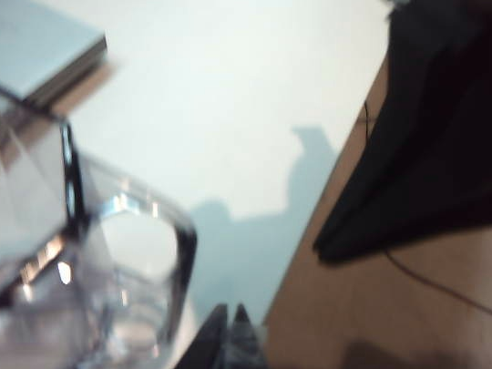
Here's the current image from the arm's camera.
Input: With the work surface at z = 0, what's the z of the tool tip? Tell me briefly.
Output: The drop is 3.6 inches.
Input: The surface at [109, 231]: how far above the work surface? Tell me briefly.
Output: Its height is 0.0 inches.
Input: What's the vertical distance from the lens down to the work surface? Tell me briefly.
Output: The camera is at 7.5 inches.
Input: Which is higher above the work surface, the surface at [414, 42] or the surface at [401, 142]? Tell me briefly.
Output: The surface at [414, 42] is higher.
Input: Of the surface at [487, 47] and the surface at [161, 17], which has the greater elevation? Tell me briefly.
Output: It's the surface at [487, 47].
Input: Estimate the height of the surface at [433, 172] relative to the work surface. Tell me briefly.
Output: Its height is 4.1 inches.
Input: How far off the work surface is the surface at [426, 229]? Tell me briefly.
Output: Its height is 3.3 inches.
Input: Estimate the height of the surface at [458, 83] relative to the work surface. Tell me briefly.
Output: Its height is 4.6 inches.
